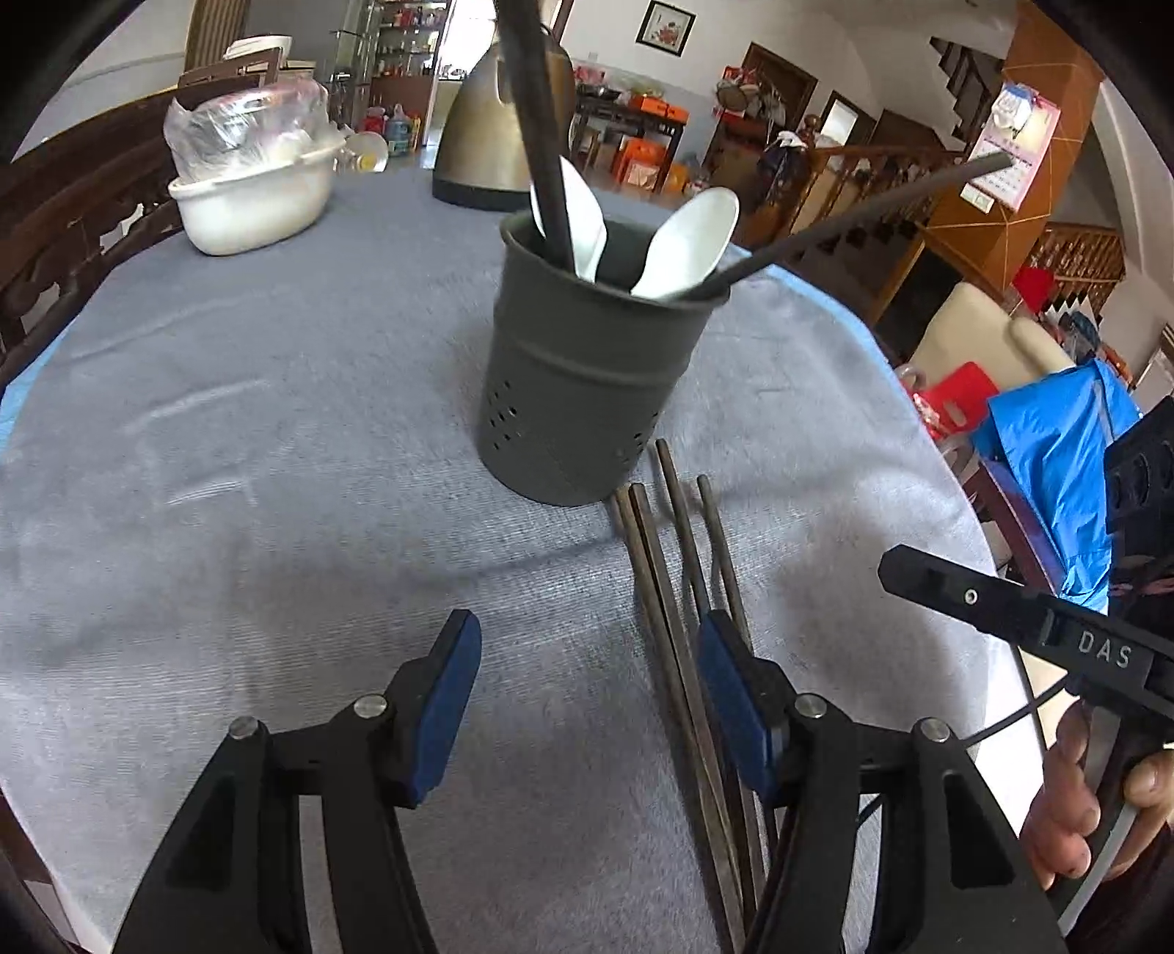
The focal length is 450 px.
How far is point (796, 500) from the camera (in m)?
0.251
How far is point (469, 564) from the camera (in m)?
0.174
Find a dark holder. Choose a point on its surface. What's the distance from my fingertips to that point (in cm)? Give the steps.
Where the fingertips would meet: pixel (584, 620), depth ≈ 13.1 cm
Dark holder: pixel (585, 369), depth ≈ 14.7 cm
Ahead = object depth - fingertip depth = 14.7 - 13.1 = 1.6 cm
Right of the fingertips ≈ 0.0 cm
Down from the fingertips ≈ -8.0 cm
Distance = √(ahead² + right² + down²) = √(1.6² + 0.0² + (-8.0)²) = 8.2 cm
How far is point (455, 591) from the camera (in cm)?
16.6
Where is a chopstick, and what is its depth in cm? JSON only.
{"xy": [540, 144], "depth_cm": 9.1}
